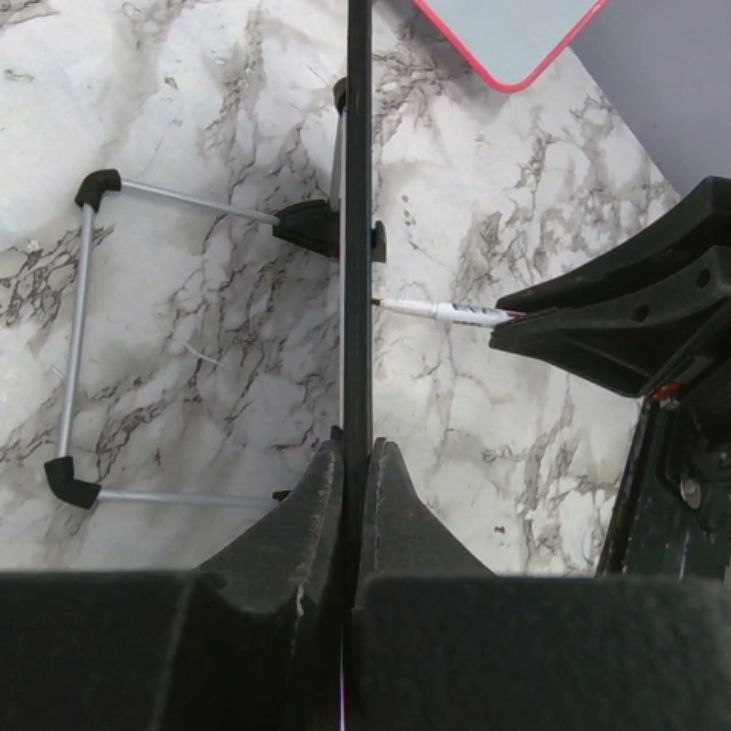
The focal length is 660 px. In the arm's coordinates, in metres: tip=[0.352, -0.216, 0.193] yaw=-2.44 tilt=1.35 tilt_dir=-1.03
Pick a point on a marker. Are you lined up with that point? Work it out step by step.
Marker: at (437, 311)
Where the gripper would land, going straight down: (131, 557)
Error right in the picture ≈ 0.113 m
Error up in the picture ≈ 0.123 m
Picture right, in the arm's axes = (cos(yaw), sin(yaw)) = (cos(-2.44), sin(-2.44)) = (-0.764, -0.645)
Picture up, in the arm's axes = (-sin(yaw), cos(yaw)) = (0.645, -0.764)
Move = error right · picture right + error up · picture up = 0.113 · (-0.764, -0.645) + 0.123 · (0.645, -0.764) = (-0.007, -0.167) m
New position = tip + move = (0.352, -0.216) + (-0.007, -0.167) = (0.345, -0.383) m
Length of the move = √((-0.007)² + (-0.167)²) = 0.167 m
Lined up (within 0.02 m)? 0.167 ≥ 0.02, so no
